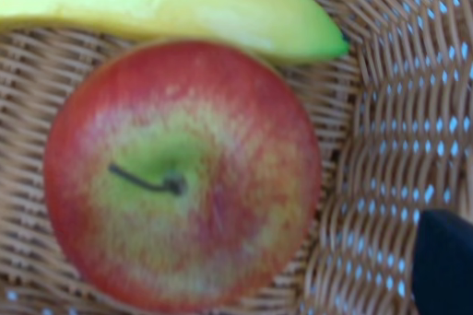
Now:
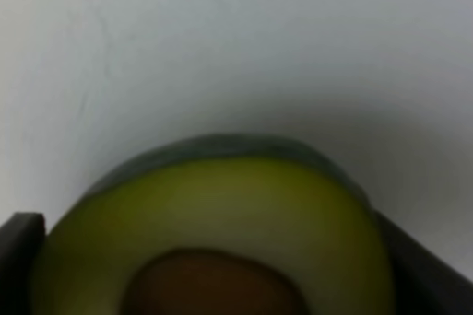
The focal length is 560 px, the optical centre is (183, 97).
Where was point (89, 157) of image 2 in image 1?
out of view
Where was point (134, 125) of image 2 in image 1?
out of view
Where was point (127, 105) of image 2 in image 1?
out of view
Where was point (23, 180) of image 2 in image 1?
out of view
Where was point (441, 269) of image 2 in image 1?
on the gripper
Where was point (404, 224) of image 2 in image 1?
on the gripper
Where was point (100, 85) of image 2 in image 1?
out of view
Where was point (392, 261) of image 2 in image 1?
on the gripper
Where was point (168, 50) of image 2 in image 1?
out of view
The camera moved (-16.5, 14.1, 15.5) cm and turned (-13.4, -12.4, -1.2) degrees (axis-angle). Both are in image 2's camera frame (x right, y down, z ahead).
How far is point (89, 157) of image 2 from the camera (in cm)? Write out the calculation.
Same point in image 1: out of view, so can't triangulate
Depth by eye ≈ 14.2 cm
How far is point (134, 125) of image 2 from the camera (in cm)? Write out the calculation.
Same point in image 1: out of view, so can't triangulate
Depth by eye ≈ 14.0 cm
